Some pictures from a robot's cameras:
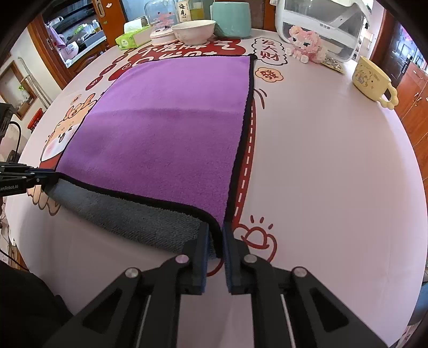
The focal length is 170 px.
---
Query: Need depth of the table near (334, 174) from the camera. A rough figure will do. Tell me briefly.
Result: Maybe 15 centimeters.
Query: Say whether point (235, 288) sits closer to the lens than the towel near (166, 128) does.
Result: Yep.
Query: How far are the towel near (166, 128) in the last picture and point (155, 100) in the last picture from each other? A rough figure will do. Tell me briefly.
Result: It's about 7 centimeters.
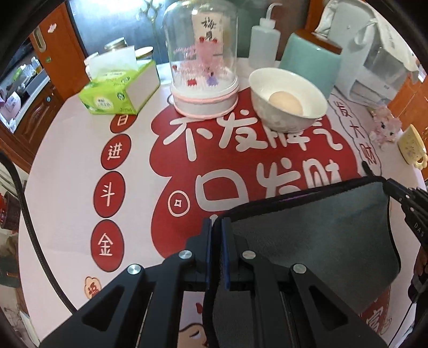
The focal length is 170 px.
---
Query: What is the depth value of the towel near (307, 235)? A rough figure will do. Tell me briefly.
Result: Its depth is about 15 centimeters.
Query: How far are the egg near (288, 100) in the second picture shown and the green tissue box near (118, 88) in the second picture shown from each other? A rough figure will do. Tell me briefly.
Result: Close to 25 centimeters.
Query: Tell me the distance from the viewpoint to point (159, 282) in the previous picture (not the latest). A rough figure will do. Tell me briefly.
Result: 6 centimeters or so.
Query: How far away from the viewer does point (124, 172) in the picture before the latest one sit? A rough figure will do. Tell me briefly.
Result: Maybe 16 centimeters.
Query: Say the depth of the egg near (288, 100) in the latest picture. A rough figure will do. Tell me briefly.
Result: Maybe 19 centimeters.
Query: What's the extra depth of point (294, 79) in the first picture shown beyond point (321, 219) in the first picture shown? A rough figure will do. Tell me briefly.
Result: It's 9 centimeters deeper.
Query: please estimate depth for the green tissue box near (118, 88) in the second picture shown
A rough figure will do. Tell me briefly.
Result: 19 centimeters from the camera.
